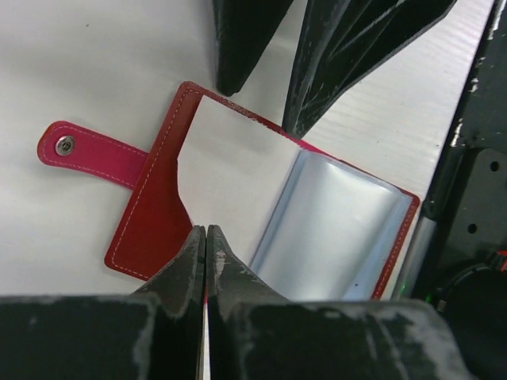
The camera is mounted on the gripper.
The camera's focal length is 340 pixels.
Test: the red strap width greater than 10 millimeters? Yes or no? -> Yes
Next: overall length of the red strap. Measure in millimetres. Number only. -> 51
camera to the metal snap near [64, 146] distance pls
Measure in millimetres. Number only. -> 172
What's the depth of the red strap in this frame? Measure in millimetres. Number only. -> 177
